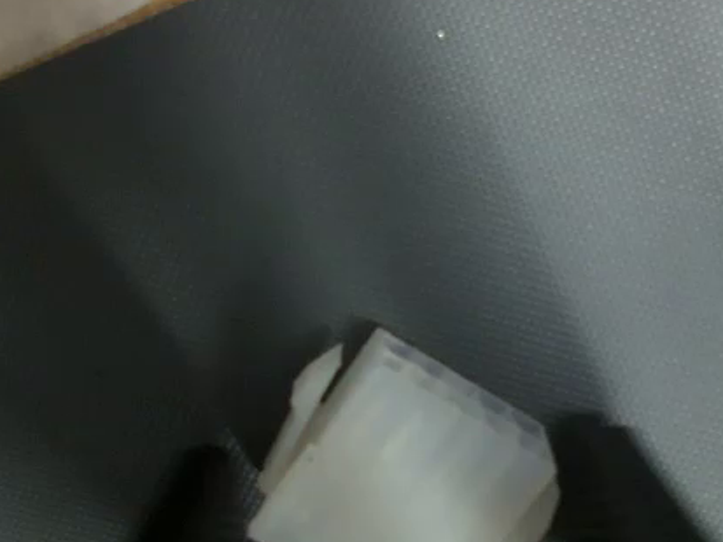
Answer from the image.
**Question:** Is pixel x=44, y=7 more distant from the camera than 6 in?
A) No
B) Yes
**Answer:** A) No

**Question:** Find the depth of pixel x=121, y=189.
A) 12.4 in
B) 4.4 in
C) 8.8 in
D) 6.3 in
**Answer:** B) 4.4 in

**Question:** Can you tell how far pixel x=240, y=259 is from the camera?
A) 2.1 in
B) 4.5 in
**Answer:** B) 4.5 in

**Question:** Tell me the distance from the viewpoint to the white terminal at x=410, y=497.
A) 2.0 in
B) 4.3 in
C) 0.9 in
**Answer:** B) 4.3 in

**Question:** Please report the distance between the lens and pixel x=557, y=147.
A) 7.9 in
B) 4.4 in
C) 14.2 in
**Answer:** B) 4.4 in

